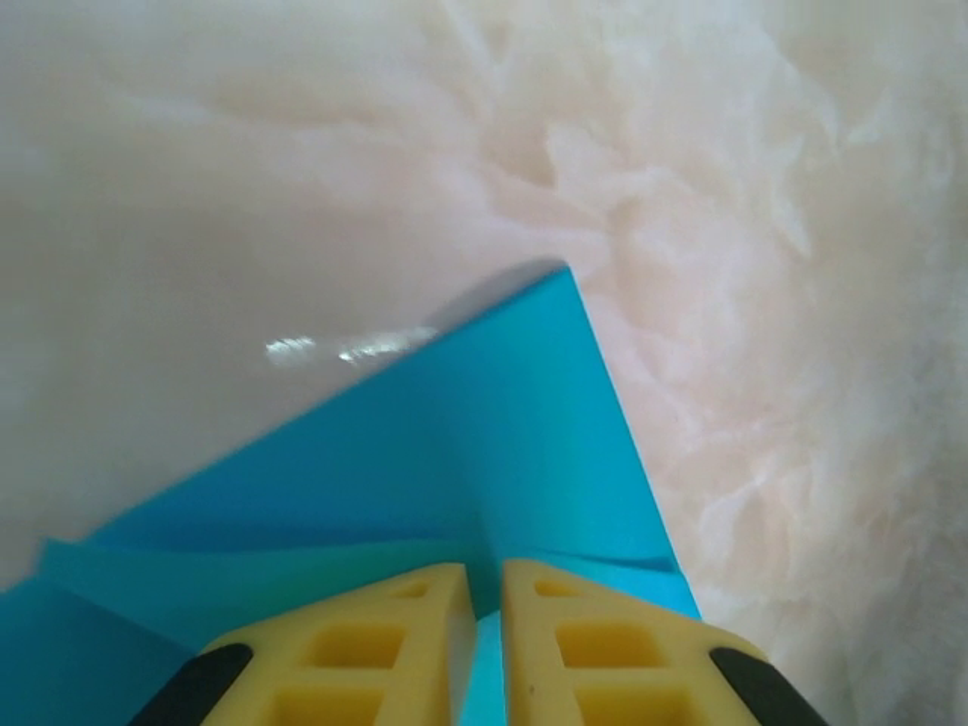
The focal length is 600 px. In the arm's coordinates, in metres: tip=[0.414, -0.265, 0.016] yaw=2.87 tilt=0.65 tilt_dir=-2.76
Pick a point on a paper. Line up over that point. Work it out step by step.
Paper: at (499, 439)
Where the gripper would land: (475, 582)
Error right in the picture ≈ 0.003 m
Error up in the picture ≈ 0.023 m
Picture right, in the arm's axes = (cos(yaw), sin(yaw)) = (cos(2.87), sin(2.87)) = (-0.963, 0.268)
Picture up, in the arm's axes = (-sin(yaw), cos(yaw)) = (-0.268, -0.963)
Move = error right · picture right + error up · picture up = 0.003 · (-0.963, 0.268) + 0.023 · (-0.268, -0.963) = (-0.009, -0.021) m
New position = tip + move = (0.414, -0.265) + (-0.009, -0.021) = (0.405, -0.286) m
Distance to move = √((-0.009)² + (-0.021)²) = 0.023 m
Lined up already (within 0.02 m)? 0.023 ≥ 0.02, so no
